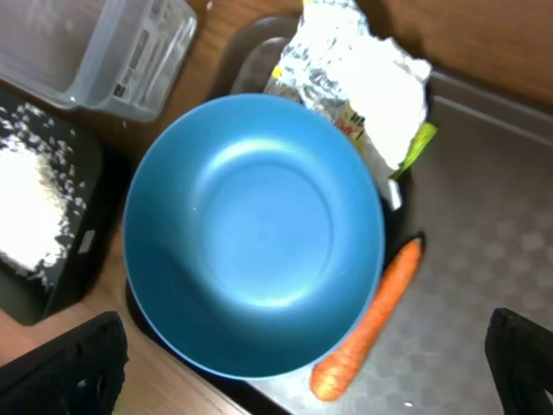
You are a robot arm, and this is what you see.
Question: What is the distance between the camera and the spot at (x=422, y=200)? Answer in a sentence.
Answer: The distance between the lens and the spot at (x=422, y=200) is 27.1 cm.

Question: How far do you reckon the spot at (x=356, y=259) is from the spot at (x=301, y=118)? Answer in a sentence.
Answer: The distance separating the spot at (x=356, y=259) and the spot at (x=301, y=118) is roughly 10.7 cm.

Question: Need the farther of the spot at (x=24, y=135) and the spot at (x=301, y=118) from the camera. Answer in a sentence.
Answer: Comparing how far the spot at (x=24, y=135) and the spot at (x=301, y=118) are from the camera, the farther is the spot at (x=24, y=135).

